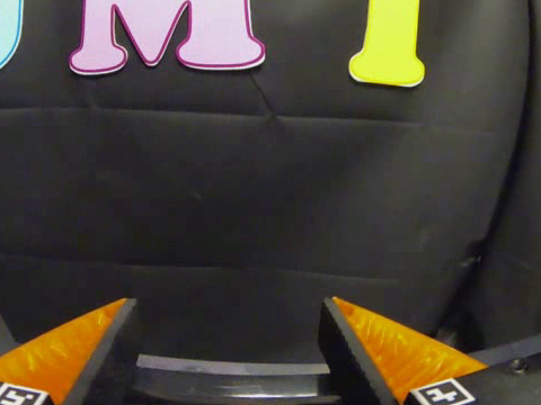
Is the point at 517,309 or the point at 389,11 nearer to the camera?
the point at 389,11

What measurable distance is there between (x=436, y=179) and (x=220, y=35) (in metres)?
0.458

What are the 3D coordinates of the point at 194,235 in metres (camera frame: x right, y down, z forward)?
(-0.131, 0.068, 0.634)

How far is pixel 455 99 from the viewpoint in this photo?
1.821 ft

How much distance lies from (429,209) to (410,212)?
0.130 feet

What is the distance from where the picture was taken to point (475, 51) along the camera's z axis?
1.703ft

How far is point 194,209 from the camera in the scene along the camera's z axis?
0.615 meters

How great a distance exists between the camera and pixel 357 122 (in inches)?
22.28

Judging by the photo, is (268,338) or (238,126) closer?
(238,126)

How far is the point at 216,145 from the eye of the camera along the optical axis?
573mm

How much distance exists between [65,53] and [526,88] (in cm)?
84.1

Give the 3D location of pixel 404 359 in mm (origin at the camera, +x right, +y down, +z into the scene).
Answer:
(44, 58, 104)

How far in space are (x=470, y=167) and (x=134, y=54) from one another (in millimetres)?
623

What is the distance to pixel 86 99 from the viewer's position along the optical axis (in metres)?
0.533

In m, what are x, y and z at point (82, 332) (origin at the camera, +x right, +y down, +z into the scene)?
(-0.066, 0.057, 0.115)

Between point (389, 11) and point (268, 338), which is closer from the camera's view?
point (389, 11)

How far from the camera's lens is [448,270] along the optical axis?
699mm

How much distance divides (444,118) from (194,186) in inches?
17.53

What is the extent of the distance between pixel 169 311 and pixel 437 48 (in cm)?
74.4

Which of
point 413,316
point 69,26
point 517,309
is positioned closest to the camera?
point 69,26

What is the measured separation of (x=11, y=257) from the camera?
2.093 feet

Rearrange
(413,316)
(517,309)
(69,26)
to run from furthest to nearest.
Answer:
1. (413,316)
2. (517,309)
3. (69,26)

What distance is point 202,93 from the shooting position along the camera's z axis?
0.540 metres
